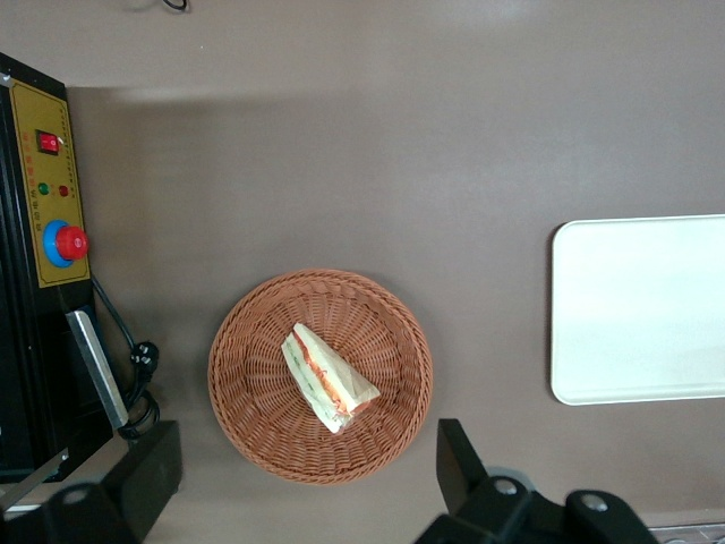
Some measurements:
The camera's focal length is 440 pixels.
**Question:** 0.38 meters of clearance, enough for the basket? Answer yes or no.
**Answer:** Yes

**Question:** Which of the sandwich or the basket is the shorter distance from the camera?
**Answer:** The sandwich

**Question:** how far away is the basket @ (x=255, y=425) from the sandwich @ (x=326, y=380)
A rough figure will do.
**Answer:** 0.16 meters

